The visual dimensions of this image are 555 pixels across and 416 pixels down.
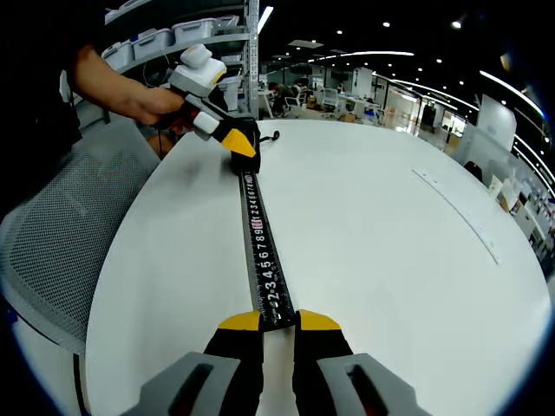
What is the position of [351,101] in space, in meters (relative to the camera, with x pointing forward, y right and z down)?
(3.752, 1.833, -3.050)

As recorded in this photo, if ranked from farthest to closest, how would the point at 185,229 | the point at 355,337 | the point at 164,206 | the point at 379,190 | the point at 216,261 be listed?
the point at 379,190
the point at 164,206
the point at 185,229
the point at 216,261
the point at 355,337

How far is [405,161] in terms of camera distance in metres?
0.369

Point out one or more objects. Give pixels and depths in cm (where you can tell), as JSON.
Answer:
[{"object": "case", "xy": [246, 163], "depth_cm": 26.6}, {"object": "mesh chair", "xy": [52, 251]}, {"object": "power strip", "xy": [464, 212]}, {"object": "blade", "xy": [257, 243], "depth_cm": 16.3}]

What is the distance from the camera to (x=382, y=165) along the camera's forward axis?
0.329 metres

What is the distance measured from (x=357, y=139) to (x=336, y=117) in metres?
4.269

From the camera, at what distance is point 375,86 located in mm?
3865

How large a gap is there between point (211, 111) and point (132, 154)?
9.46 inches

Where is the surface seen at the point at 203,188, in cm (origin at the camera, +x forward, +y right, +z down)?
(25.8, -11.6, -4.8)

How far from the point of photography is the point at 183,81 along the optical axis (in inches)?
6.69

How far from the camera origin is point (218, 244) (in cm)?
17.8

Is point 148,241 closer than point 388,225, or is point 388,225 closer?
point 148,241

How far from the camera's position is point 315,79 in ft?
14.213

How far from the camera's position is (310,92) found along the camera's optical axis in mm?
4282

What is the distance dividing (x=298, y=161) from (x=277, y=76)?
587.2 centimetres

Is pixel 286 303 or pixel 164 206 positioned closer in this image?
pixel 286 303

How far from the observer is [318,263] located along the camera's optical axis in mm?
165

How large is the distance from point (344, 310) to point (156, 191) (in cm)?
31.5
